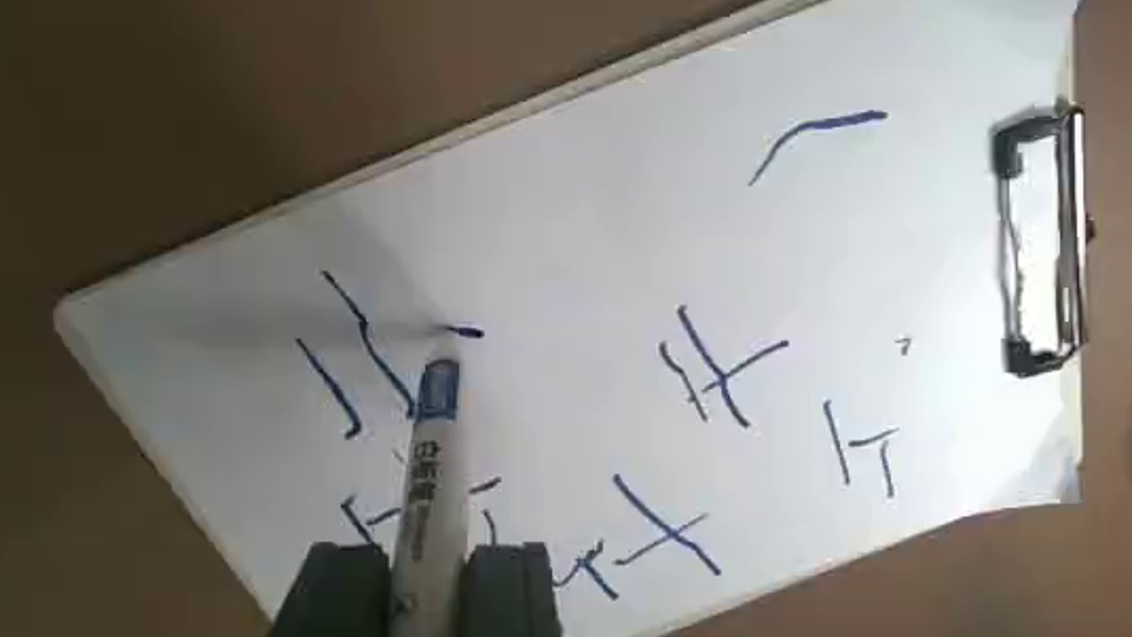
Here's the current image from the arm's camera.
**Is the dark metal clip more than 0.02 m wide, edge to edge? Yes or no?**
Yes.

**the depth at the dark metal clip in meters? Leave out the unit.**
0.267

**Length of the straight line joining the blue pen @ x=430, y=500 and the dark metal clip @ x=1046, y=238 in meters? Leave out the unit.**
0.234

